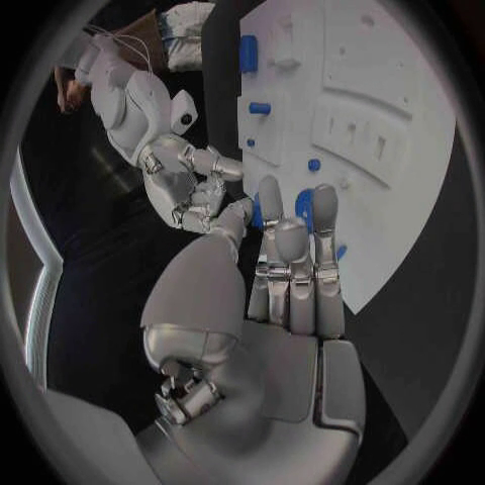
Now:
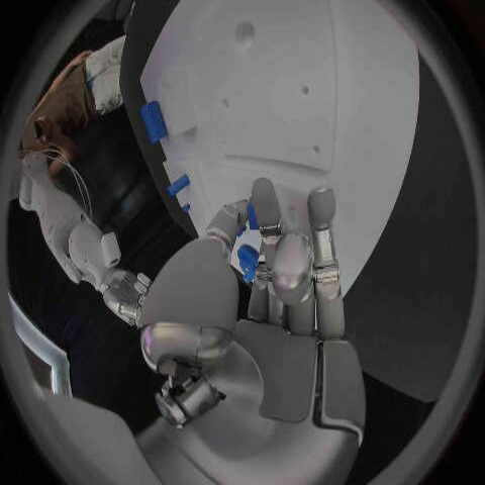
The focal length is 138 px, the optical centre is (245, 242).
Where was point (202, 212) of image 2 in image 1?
[268, 150]
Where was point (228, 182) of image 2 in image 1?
[318, 117]
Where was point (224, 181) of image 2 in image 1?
[313, 115]
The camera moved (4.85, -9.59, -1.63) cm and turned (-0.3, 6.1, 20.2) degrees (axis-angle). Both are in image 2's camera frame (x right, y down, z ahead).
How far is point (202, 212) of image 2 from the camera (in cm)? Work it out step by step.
Same point in image 1: (268, 150)
Lens distortion: too large to triangulate
Estimated depth ≈ 25.2 cm
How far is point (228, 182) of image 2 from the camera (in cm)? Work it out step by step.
Same point in image 1: (318, 117)
Lens distortion: too large to triangulate
Estimated depth ≈ 15.9 cm
